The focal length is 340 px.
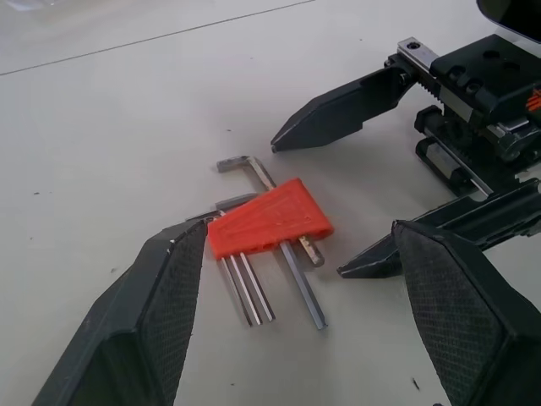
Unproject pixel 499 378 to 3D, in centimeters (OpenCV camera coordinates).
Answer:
(4.1, 3.2, 5.9)

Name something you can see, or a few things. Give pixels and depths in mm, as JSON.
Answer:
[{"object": "hex key holder", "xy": [269, 218], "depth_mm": 142}]

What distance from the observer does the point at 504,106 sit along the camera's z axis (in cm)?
11.5

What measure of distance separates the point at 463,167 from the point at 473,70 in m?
0.042

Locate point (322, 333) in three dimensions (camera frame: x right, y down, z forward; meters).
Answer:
(0.019, 0.047, 0.121)

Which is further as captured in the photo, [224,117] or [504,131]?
[224,117]

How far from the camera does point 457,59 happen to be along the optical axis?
4.92 inches

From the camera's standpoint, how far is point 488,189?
130mm

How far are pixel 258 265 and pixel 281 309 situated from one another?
21 mm

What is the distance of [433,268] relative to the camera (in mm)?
81

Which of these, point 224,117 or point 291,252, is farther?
point 224,117

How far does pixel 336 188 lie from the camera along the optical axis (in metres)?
0.167

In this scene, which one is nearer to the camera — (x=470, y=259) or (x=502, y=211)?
(x=470, y=259)

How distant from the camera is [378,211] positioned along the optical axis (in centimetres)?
16.0

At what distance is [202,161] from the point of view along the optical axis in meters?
0.170

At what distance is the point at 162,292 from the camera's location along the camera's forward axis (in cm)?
6.7

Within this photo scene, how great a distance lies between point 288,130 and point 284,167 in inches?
0.78

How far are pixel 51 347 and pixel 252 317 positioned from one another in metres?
0.068
